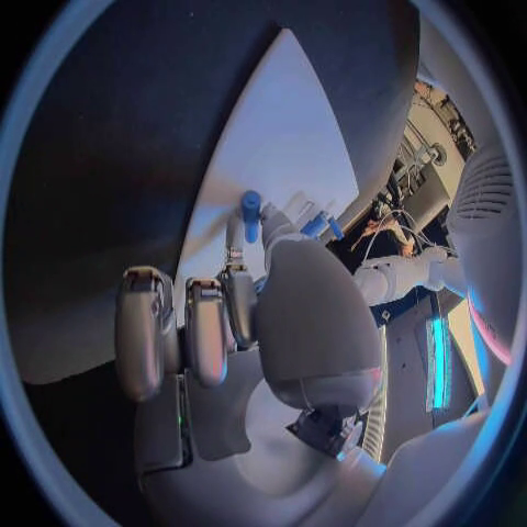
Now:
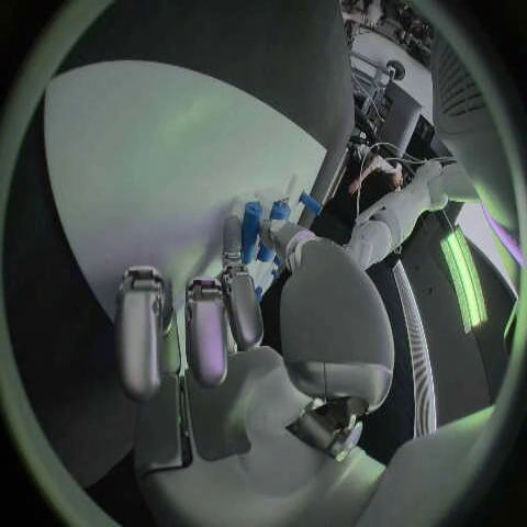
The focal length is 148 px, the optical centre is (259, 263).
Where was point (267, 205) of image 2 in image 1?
[317, 207]
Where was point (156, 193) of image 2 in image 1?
[277, 151]
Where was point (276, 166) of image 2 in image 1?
[329, 184]
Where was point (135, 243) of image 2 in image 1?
[248, 170]
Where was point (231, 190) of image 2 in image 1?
[304, 182]
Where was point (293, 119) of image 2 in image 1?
[352, 159]
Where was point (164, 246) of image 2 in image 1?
[257, 188]
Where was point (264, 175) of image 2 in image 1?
[321, 185]
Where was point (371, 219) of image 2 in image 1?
[375, 267]
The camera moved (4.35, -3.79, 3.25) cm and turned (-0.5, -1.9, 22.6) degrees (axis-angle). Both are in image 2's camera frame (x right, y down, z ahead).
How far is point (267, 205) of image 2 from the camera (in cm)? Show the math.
Match in image 1: (317, 207)
Lens distortion: too large to triangulate
Depth by eye ≈ 13.7 cm
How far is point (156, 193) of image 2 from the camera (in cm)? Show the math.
Match in image 1: (277, 151)
Lens distortion: too large to triangulate
Depth by eye ≈ 6.2 cm
